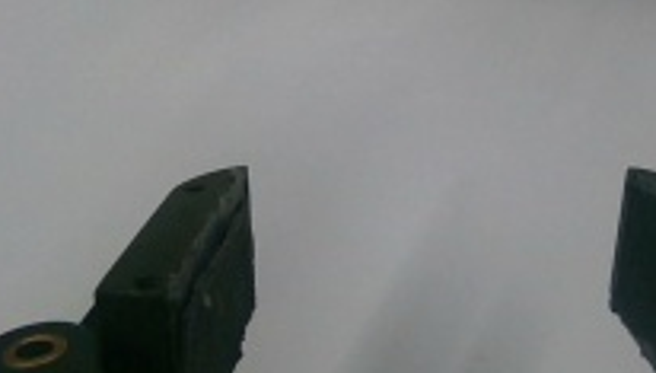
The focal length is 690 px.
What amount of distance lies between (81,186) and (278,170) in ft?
0.192

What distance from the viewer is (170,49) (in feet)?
0.787

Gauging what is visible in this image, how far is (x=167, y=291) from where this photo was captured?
7.1 centimetres

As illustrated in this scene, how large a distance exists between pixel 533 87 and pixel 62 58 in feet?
0.524

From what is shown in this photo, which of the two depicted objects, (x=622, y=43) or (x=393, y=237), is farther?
(x=622, y=43)

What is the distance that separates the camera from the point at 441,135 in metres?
0.219

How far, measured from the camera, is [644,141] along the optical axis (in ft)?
0.712

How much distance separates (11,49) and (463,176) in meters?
0.158

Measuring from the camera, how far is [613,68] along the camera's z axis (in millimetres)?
234

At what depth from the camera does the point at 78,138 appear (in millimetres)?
219

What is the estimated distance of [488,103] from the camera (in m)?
0.226

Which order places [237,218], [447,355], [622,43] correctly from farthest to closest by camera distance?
[622,43]
[447,355]
[237,218]

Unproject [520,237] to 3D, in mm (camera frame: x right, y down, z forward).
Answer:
(56, 15, 198)

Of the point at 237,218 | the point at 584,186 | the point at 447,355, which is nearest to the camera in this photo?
the point at 237,218

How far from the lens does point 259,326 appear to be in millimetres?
185

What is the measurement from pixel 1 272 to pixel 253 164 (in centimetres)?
7.5

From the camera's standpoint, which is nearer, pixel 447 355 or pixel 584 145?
pixel 447 355

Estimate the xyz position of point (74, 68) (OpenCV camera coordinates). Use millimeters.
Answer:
(-84, -40, 235)

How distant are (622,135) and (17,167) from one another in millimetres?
190

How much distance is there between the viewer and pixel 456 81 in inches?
9.11

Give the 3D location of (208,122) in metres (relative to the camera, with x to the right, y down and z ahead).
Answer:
(-0.037, -0.020, 0.222)

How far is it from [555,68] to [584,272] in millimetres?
78

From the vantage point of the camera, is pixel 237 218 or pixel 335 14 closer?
pixel 237 218
